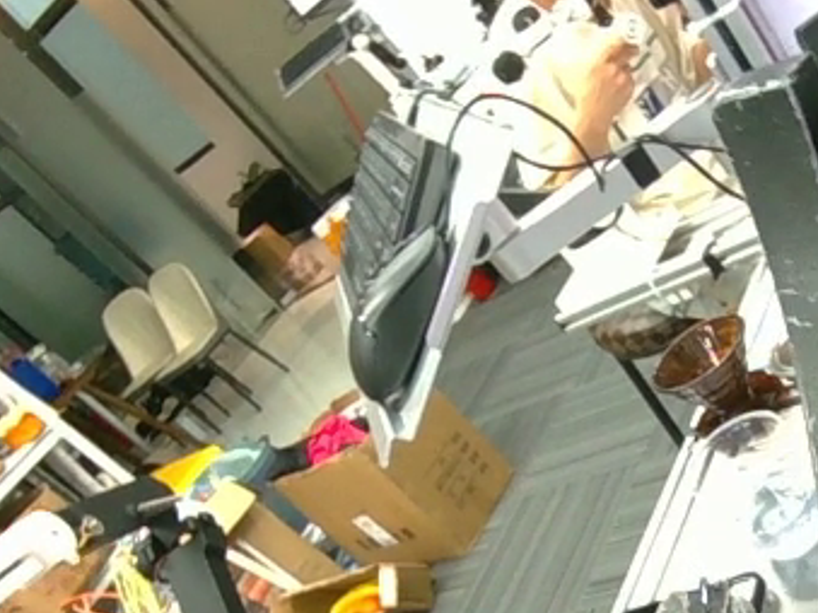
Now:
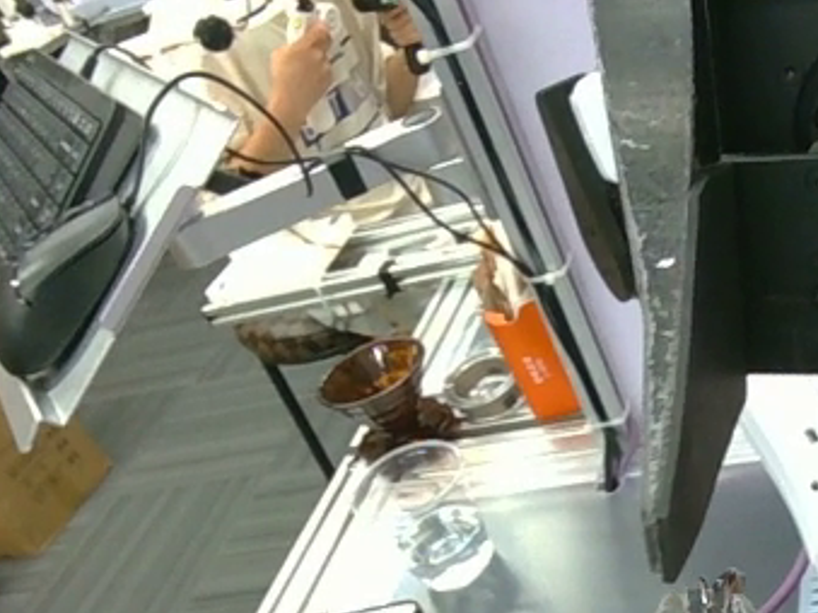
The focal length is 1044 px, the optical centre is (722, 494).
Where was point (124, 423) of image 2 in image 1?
[520, 432]
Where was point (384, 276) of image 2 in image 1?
[708, 259]
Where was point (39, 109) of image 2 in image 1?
[380, 162]
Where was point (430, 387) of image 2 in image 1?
[757, 360]
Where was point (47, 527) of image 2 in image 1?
[471, 530]
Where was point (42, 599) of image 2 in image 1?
[474, 593]
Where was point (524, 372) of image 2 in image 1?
out of view
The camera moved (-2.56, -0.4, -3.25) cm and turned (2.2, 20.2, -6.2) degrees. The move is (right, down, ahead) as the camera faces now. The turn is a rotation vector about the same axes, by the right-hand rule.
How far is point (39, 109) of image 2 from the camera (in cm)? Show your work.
Match in image 1: (380, 162)
Lens distortion: too large to triangulate
Estimated depth: about 66.7 cm
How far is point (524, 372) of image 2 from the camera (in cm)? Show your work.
Match in image 1: out of view, so can't triangulate
Estimated depth: about 92.4 cm
